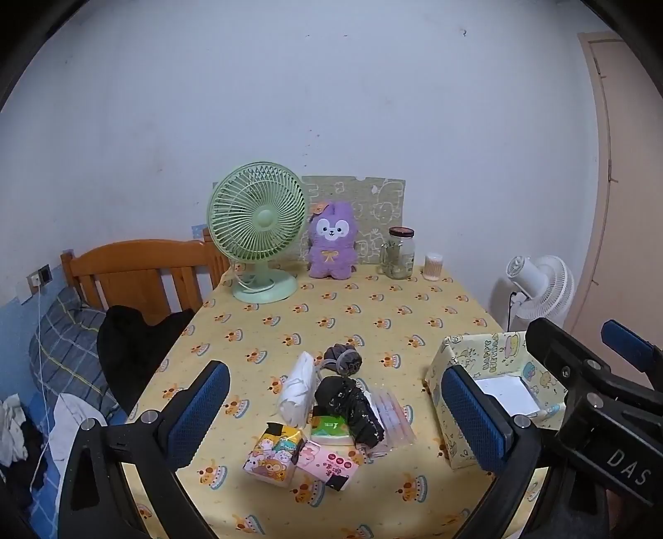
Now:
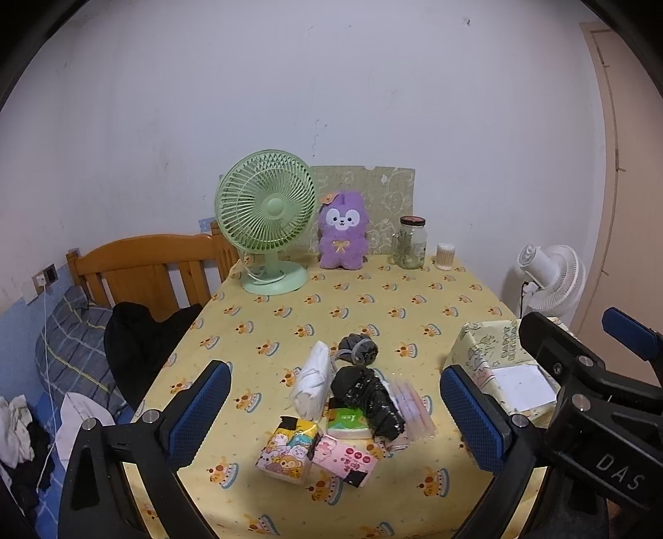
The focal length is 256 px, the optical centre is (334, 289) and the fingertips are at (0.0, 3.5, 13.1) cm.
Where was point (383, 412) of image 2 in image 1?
[363, 421]
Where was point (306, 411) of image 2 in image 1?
[291, 418]
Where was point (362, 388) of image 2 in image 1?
[344, 397]
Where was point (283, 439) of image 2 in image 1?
[269, 444]
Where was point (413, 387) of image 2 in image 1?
[395, 397]
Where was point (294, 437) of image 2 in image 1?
[279, 442]
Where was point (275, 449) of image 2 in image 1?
[261, 453]
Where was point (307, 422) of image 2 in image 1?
[292, 429]
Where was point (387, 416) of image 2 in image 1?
[366, 425]
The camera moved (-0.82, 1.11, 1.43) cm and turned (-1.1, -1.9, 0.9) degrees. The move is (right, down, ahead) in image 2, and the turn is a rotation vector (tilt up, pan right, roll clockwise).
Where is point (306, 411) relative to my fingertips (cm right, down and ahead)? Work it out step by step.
Same point in image 1: (291, 418)
Lens distortion: too large to triangulate
Depth ≈ 26.9 cm
Right of the camera ≈ -3.2 cm
Down from the camera ≈ 13.9 cm
Offset = (right, down, depth) − fingertips = (-3.2, 13.9, 26.9) − (0.0, 3.5, 13.1) = (-3.2, 10.4, 13.8) cm
Between the fingers? no
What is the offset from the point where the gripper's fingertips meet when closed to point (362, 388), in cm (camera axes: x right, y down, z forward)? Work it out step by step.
Same point in image 1: (344, 397)
Lens distortion: small
With the camera's turn undone = (344, 397) rotated by (1.1, 1.9, -0.9) degrees = (354, 391)
Disparity in x = 354 − 362 = -8 px, too small to triangulate
Depth ≈ 26.7 cm
Right of the camera ≈ 3.2 cm
Down from the camera ≈ 10.9 cm
Offset = (right, down, depth) − fingertips = (3.2, 10.9, 26.7) − (0.0, 3.5, 13.1) = (3.2, 7.4, 13.6) cm
Between the fingers? no
